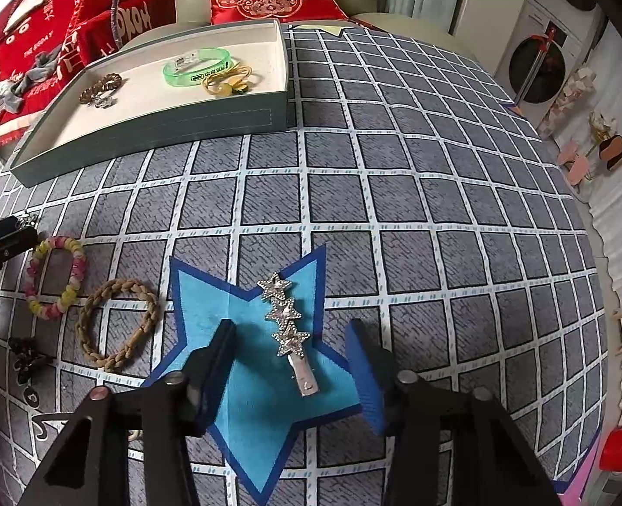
distance camera the surface at (374, 298)
Tell me briefly. The depth at the surface at (374, 298) is 13.5 cm.
Range to the surface at (285, 230)? Use a full sentence. Relative to the camera, the surface at (285, 230) sits at a depth of 14.7 cm.
how much farther is the surface at (389, 98) compared to the surface at (100, 172)
Use a full sentence. The depth offset of the surface at (389, 98) relative to the surface at (100, 172) is 5.5 cm.
